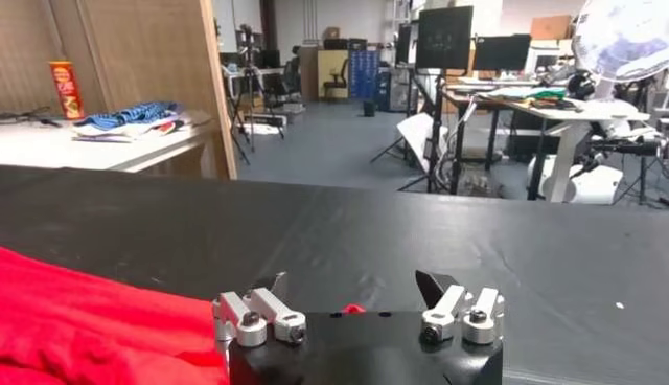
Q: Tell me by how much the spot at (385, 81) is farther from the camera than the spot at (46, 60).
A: 4.63 meters.
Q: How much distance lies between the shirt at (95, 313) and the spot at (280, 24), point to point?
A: 7.29 meters.
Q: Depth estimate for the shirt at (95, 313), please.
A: 0.30 meters.
